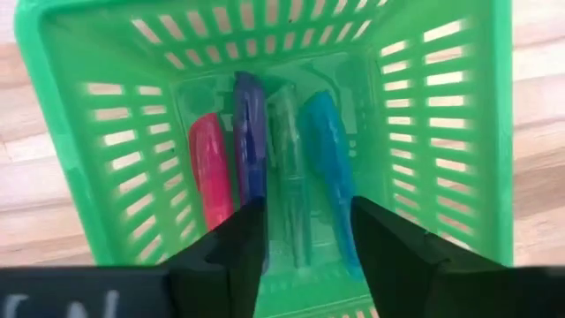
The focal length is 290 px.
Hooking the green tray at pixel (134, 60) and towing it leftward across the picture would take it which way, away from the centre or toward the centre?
Away from the centre

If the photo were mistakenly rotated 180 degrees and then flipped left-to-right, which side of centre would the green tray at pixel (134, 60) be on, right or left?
Left

